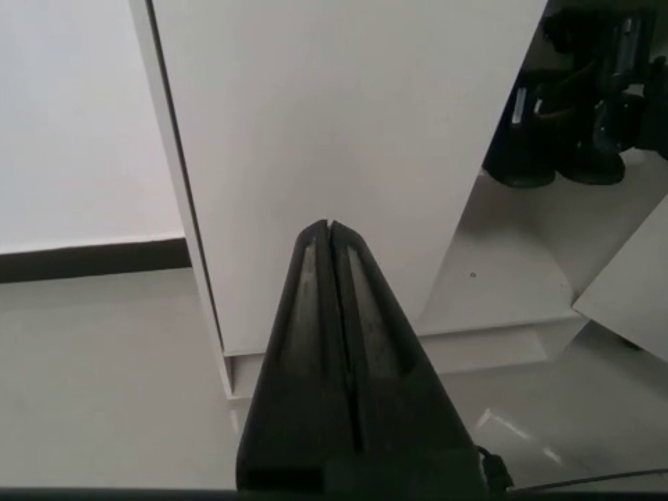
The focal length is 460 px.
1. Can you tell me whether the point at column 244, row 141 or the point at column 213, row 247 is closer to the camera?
the point at column 244, row 141
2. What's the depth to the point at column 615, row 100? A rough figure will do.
about 356 mm
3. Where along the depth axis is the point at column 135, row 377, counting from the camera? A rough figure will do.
about 591 mm
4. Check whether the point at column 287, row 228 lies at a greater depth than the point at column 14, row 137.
no
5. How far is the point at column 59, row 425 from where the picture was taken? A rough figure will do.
about 546 mm
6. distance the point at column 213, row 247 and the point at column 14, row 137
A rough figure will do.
about 343 mm
